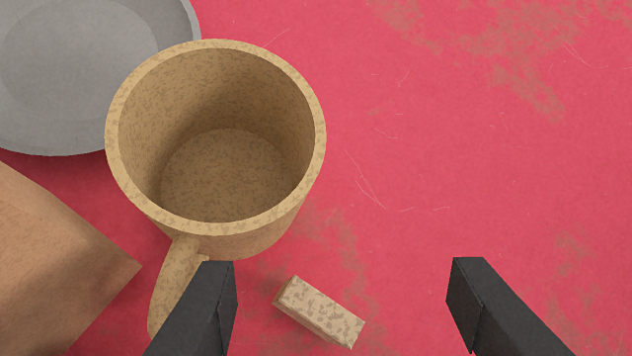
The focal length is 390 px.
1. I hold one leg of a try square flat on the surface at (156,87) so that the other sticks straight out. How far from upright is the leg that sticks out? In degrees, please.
About 90 deg
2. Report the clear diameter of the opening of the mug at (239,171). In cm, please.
About 7.4 cm
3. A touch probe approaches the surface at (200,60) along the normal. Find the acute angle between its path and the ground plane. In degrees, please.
About 0 deg
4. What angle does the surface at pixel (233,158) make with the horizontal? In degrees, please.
About 0 deg
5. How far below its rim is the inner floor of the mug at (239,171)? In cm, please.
About 7.6 cm
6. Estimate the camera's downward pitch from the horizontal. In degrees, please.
About 69 deg
